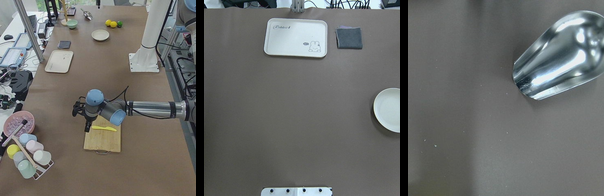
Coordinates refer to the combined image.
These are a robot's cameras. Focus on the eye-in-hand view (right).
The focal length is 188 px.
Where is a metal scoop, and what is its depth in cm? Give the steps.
Position in the image: (568, 55)
Edge pixels: (553, 24), (582, 84)
Size in the image = √((582 - 553)² + (84 - 24)²) = 67 px
True size ≈ 10.3 cm
Depth = focal length · true size / size in the image = 188 · 10.3 / 67 = 28.9 cm
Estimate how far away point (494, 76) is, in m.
0.306
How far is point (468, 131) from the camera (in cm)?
30.7
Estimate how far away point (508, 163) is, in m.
0.308
